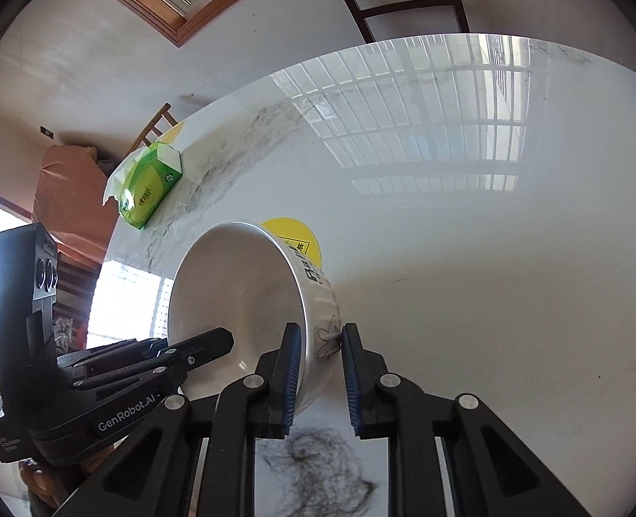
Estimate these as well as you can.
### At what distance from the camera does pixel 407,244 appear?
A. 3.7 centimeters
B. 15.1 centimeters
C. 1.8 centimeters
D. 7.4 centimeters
B

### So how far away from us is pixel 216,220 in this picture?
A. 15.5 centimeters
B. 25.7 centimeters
B

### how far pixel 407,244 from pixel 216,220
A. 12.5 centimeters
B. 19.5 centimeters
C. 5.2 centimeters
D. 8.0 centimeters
B

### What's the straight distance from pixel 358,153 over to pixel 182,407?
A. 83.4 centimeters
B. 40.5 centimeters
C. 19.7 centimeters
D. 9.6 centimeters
C

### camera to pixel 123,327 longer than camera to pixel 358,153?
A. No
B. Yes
B

